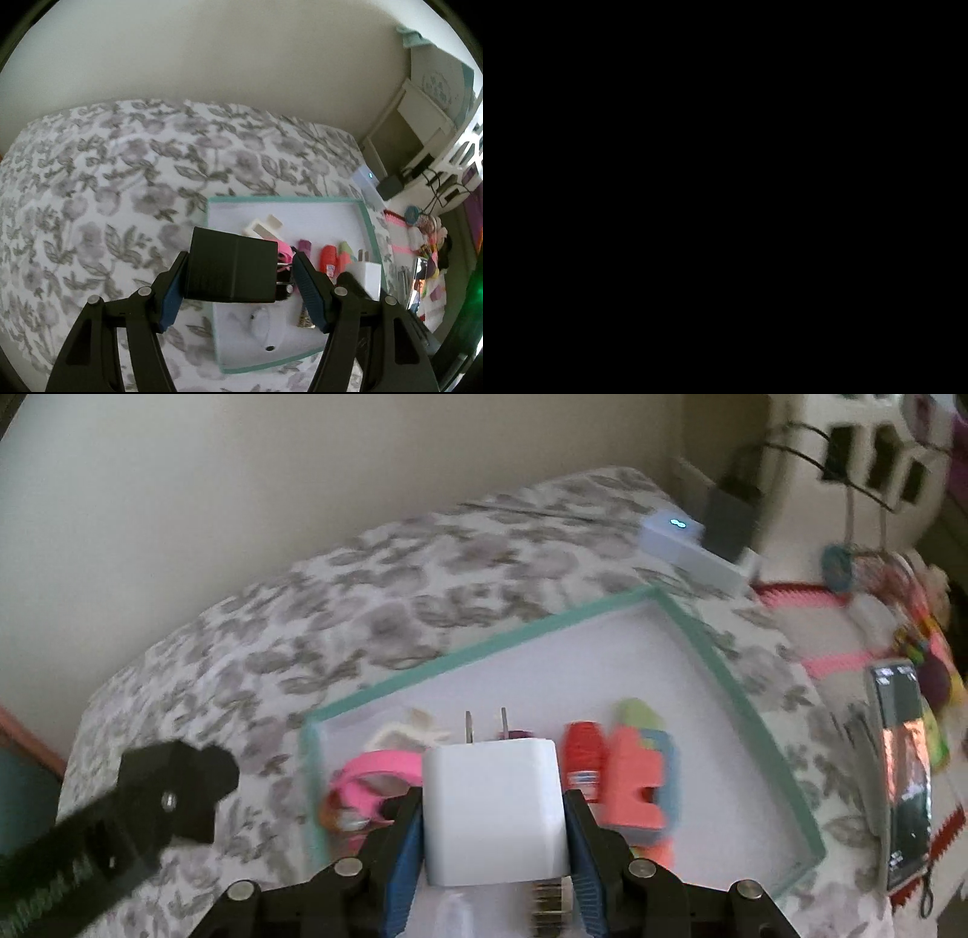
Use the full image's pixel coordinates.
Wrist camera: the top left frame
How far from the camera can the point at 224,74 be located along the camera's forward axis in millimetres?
374

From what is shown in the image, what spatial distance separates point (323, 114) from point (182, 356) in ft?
2.075

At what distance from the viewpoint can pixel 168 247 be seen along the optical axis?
0.237 m

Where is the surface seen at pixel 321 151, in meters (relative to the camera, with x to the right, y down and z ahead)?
(0.189, -0.131, 0.391)

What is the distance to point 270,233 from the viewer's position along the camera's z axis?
24.5 cm

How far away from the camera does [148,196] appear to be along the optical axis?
0.872 feet

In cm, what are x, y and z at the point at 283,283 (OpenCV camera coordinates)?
(5.2, 9.2, 20.6)

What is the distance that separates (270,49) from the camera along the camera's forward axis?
315mm

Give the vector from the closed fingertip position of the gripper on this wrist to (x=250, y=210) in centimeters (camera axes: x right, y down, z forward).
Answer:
(1.5, -3.0, 15.0)

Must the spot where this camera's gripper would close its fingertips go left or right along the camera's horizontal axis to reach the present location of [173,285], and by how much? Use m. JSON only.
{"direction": "left", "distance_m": 0.031}

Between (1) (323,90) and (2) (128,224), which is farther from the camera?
(1) (323,90)

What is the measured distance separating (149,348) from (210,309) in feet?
0.619

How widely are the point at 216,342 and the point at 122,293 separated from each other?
138 millimetres

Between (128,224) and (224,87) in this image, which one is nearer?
(128,224)

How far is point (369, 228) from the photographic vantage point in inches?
11.37

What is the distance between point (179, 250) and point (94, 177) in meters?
0.218

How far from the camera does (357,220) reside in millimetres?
314

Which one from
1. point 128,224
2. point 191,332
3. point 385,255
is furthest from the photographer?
point 385,255

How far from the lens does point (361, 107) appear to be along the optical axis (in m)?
0.420

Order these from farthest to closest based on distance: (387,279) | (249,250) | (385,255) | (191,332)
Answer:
(385,255) > (387,279) > (191,332) > (249,250)

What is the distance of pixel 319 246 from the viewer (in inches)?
10.80

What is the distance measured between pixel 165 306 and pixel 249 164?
0.289m

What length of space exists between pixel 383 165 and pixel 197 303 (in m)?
0.612

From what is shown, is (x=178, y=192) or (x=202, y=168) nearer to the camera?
(x=178, y=192)

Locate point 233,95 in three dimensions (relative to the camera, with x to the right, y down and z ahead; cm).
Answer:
(-2.0, -29.4, 42.4)

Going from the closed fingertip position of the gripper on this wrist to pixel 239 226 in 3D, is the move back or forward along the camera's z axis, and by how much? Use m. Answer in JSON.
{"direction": "forward", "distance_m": 0.137}

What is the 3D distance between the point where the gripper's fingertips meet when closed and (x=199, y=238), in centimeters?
4.3
